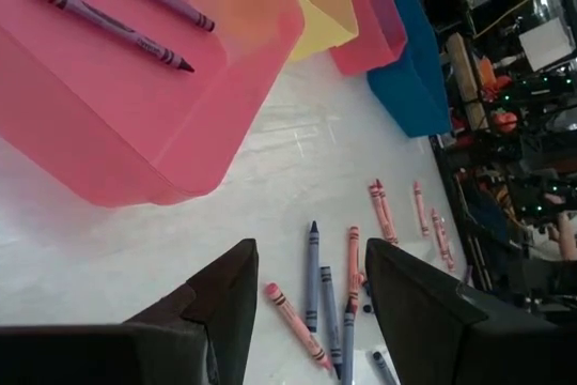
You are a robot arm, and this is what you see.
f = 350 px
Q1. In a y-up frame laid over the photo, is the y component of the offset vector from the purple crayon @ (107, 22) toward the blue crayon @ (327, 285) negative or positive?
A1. negative

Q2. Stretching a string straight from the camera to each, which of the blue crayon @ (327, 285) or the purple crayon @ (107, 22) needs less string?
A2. the purple crayon

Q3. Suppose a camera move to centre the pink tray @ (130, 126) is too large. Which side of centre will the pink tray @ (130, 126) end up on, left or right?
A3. right

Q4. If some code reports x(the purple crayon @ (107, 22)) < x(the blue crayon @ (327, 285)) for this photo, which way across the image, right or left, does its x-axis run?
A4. right

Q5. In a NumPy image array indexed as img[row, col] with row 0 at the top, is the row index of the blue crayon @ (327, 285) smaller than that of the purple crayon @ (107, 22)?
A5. no

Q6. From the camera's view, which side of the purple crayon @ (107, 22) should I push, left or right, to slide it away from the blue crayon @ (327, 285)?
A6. right

